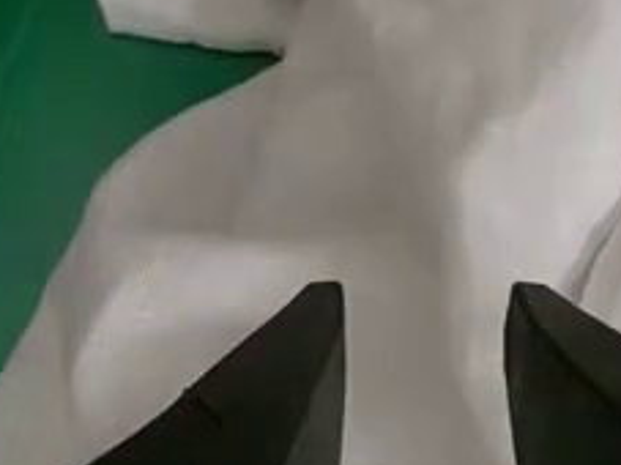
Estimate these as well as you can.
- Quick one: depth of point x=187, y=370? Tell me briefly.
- Measured from the camera, point x=187, y=370 is 20.2cm away.
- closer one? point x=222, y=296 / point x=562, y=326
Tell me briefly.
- Looking at point x=222, y=296 and point x=562, y=326, what sits nearer the lens is point x=562, y=326.
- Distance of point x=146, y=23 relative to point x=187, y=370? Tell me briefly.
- Point x=187, y=370 and point x=146, y=23 are 9.5cm apart.
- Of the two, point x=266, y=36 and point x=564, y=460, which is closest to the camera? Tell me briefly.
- Looking at point x=266, y=36 and point x=564, y=460, what sits nearer the lens is point x=564, y=460.
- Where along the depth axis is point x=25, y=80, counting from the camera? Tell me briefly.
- From the lens, point x=25, y=80 is about 23.4cm away.
